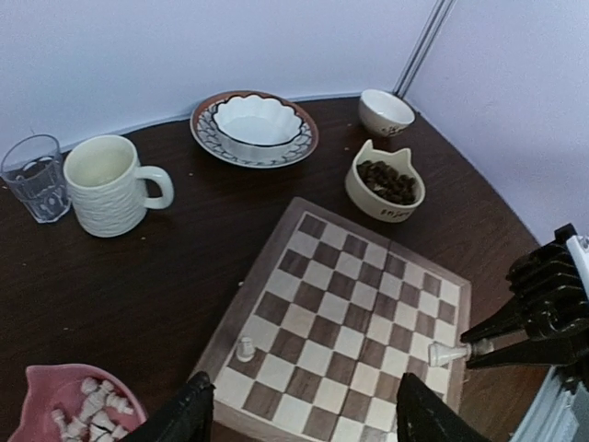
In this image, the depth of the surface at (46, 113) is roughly 34 centimetres.
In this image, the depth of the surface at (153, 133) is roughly 45 centimetres.
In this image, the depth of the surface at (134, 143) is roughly 43 centimetres.
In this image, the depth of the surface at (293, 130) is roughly 48 centimetres.
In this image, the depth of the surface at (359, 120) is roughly 63 centimetres.
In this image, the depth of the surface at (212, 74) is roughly 48 centimetres.
